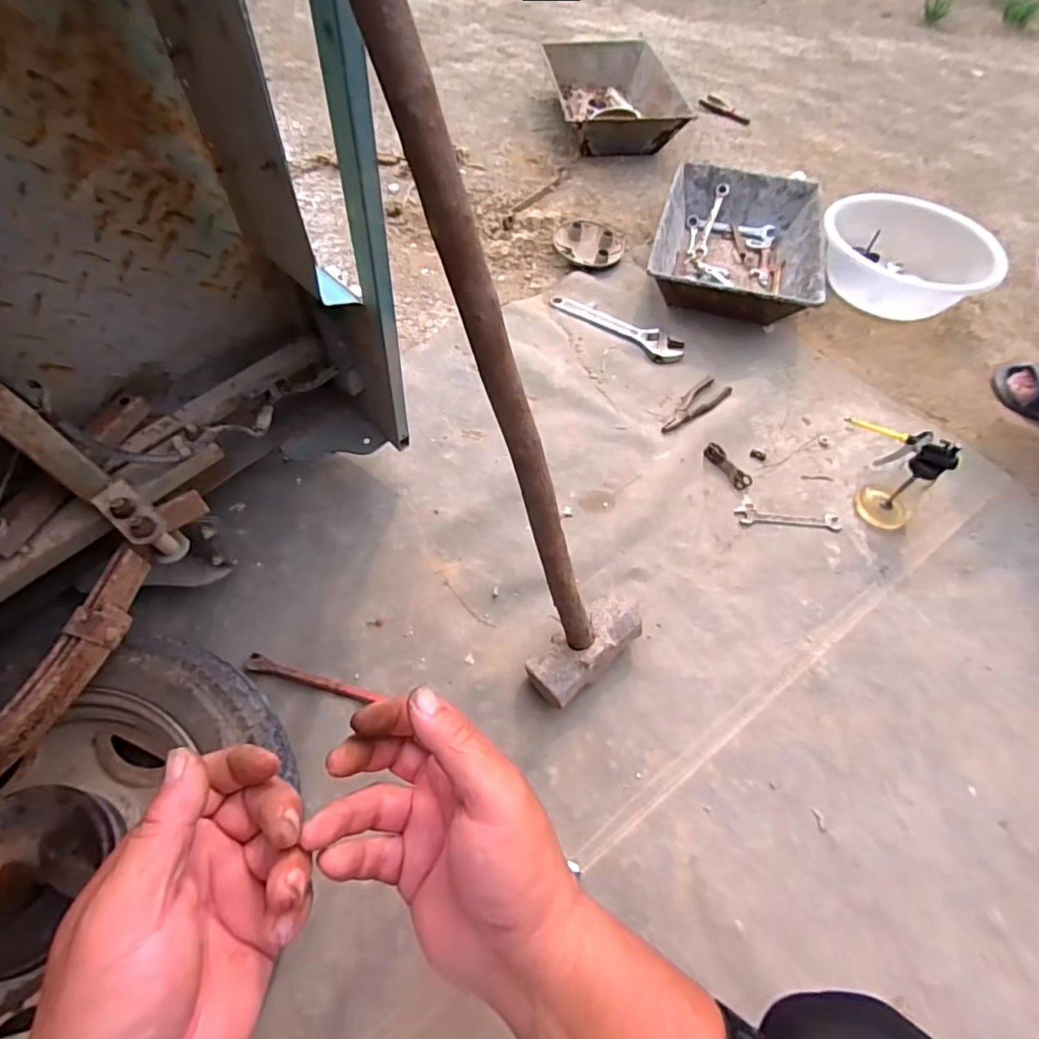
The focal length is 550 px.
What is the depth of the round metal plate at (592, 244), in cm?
122.4
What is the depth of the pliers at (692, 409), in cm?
96.5
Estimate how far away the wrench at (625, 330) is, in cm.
108.6
